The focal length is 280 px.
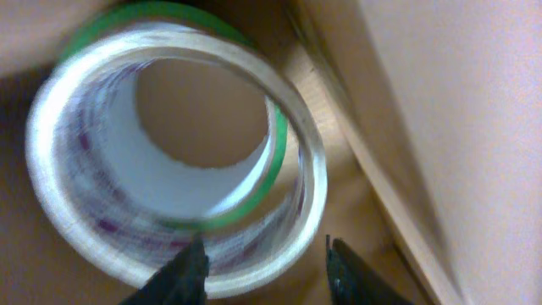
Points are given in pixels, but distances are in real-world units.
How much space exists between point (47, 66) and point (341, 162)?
16.2cm

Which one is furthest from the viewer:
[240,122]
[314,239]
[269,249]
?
[314,239]

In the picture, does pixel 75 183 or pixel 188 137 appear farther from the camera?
pixel 188 137

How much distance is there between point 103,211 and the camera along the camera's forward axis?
0.362 ft

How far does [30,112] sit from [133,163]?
2.64 inches

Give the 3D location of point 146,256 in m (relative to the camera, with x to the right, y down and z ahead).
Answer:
(-0.048, 0.041, 0.107)

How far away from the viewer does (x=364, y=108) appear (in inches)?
5.59

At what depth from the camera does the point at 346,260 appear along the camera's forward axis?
0.247 feet

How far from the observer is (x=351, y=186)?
159 mm

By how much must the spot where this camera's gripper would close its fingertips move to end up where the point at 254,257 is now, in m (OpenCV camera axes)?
(-0.005, 0.003, 0.004)

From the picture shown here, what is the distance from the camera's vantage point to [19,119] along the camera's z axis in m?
0.15

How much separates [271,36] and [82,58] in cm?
8.1

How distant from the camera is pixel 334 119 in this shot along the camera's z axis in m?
0.14

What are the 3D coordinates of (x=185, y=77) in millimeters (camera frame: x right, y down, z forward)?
(-42, -38, 139)

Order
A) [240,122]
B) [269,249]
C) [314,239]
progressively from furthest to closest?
[314,239] → [240,122] → [269,249]

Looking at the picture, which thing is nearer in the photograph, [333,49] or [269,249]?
[269,249]

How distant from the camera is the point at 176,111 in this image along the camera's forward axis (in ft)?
0.48

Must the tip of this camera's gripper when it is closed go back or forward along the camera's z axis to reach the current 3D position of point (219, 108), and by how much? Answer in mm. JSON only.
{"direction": "forward", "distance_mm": 51}

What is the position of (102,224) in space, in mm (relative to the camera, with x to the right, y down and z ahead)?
(-64, 29, 106)

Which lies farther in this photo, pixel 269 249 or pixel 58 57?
pixel 58 57

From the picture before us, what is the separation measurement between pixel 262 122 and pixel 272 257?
2.98 inches

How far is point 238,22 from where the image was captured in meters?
0.13

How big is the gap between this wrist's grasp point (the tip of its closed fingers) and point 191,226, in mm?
49

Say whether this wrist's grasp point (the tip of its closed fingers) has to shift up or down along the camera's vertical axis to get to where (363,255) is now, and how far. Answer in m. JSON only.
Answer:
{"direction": "down", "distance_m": 0.032}

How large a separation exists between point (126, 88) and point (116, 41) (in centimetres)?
6.8

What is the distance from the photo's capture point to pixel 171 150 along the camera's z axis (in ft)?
0.51
